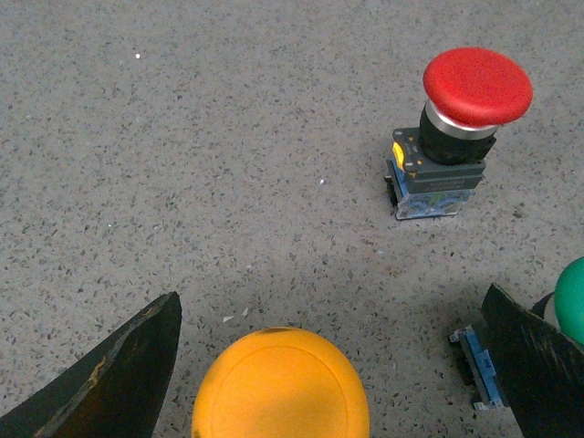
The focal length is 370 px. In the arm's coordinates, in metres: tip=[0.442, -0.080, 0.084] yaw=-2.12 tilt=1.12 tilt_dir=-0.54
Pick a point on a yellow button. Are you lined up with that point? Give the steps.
Yellow button: at (283, 383)
Going straight down, the gripper lands at: (311, 357)
Gap right in the picture ≈ -0.010 m
Gap up in the picture ≈ -0.025 m
Picture right, in the arm's axes = (cos(yaw), sin(yaw)) = (cos(-2.12), sin(-2.12)) = (-0.522, -0.853)
Picture up, in the arm's axes = (-sin(yaw), cos(yaw)) = (0.853, -0.522)
Move = gap right × picture right + gap up × picture up = -0.010 × (-0.522, -0.853) + (-0.025) × (0.853, -0.522) = (-0.016, 0.022) m
Target = tip + move = (0.442, -0.080) + (-0.016, 0.022) = (0.426, -0.058) m
Length of the move = √((-0.016)² + 0.022²) = 0.027 m
Lined up (within 0.02 m)? 0.027 ≥ 0.02, so no
